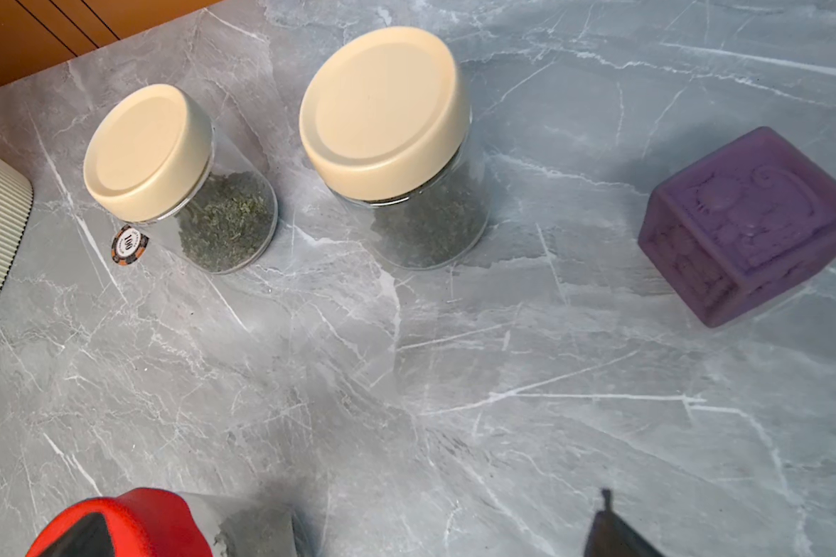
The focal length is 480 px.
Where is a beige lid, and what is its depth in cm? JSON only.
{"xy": [384, 108], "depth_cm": 22.5}
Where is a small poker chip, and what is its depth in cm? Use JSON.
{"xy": [128, 247], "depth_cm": 42.7}
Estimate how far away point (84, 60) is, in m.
0.591
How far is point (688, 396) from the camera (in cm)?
23.4
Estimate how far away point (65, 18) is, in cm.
57.2
